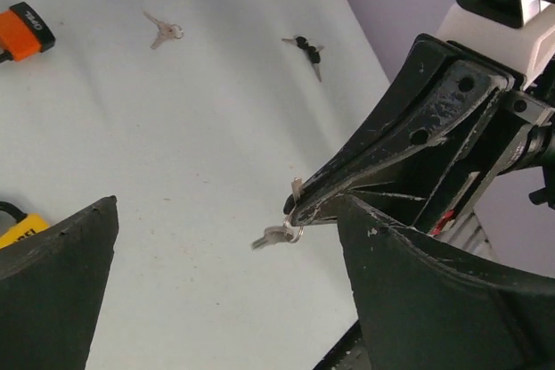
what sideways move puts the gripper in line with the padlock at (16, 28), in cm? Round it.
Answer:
19 to the left
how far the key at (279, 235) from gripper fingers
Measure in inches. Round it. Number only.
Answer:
4
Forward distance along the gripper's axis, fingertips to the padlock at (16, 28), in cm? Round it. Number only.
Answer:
23
